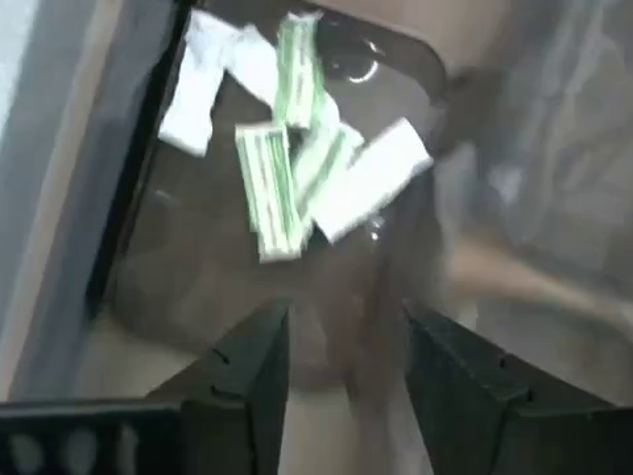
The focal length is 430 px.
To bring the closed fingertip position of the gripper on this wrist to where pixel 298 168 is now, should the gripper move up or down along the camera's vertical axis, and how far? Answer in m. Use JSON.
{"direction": "up", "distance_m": 0.051}

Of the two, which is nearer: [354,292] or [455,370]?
[455,370]

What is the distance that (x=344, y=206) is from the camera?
196 mm

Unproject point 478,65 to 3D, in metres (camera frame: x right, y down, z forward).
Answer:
(0.074, -0.079, 0.197)

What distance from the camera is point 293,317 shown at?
0.205 meters

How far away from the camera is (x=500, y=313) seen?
0.205m

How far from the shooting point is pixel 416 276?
203 mm

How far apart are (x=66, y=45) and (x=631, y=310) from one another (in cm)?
29.4

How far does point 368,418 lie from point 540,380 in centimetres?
15.8

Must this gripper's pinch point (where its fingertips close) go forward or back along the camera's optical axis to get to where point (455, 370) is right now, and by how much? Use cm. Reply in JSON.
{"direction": "back", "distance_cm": 3.5}

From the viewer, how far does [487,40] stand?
19.6 cm

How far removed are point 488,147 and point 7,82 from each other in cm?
22.8

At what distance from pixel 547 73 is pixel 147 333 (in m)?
0.225

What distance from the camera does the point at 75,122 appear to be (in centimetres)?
19.4

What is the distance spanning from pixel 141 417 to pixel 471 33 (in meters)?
0.212

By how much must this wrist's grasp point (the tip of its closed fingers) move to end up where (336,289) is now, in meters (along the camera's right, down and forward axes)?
(0.001, 0.005, 0.094)

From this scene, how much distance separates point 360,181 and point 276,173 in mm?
38

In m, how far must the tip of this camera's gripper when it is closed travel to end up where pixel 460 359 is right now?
0.040

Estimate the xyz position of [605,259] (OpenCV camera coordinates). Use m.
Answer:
(0.138, 0.010, 0.203)

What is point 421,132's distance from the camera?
198 millimetres

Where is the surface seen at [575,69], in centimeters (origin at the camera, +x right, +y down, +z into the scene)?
(12.0, -7.8, 19.8)

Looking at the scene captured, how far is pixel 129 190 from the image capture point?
0.197 m

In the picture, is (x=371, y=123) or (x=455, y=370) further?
(x=371, y=123)

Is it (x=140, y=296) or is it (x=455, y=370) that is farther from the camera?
(x=140, y=296)

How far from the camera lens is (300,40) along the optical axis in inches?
7.55
